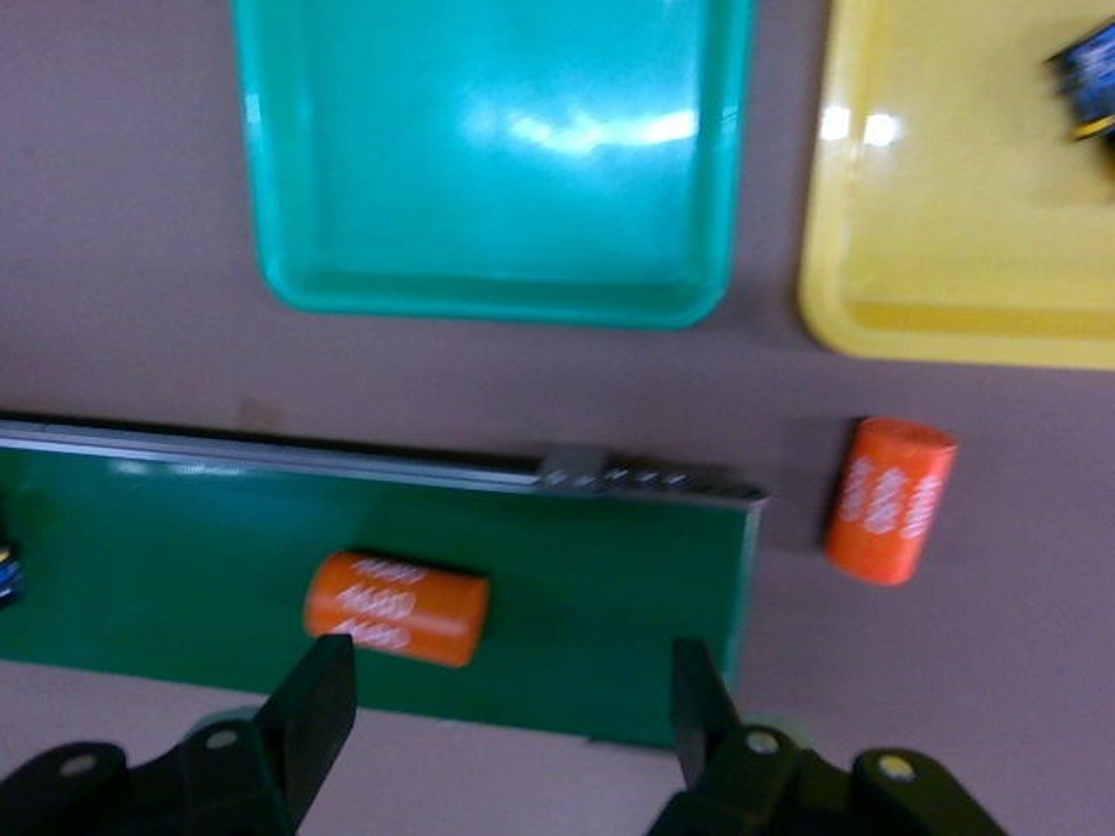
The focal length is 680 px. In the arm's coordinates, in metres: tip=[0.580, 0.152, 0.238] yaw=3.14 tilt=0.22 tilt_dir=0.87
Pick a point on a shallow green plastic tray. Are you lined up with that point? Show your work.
Shallow green plastic tray: at (481, 157)
Going straight down, the gripper lands at: (597, 408)
Gap right in the picture ≈ -0.061 m
Gap up in the picture ≈ 0.139 m
Picture right, in the arm's axes = (cos(yaw), sin(yaw)) = (cos(3.14), sin(3.14)) = (-1.000, 0.002)
Picture up, in the arm's axes = (-sin(yaw), cos(yaw)) = (-0.002, -1.000)
Move = gap right × picture right + gap up × picture up = -0.061 × (-1.000, 0.002) + 0.139 × (-0.002, -1.000) = (0.061, -0.139) m
Target = tip + move = (0.580, 0.152) + (0.061, -0.139) = (0.641, 0.013) m
Length of the move = √(0.061² + (-0.139)²) = 0.152 m
Lined up (within 0.02 m)? 0.152 ≥ 0.02, so no
